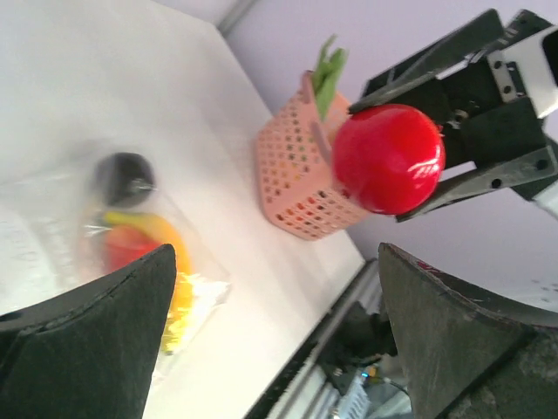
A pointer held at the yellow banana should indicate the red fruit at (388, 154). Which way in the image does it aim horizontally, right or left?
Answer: right
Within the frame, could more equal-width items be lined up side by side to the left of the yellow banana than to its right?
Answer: no
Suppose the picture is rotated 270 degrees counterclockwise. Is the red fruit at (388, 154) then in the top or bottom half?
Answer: bottom
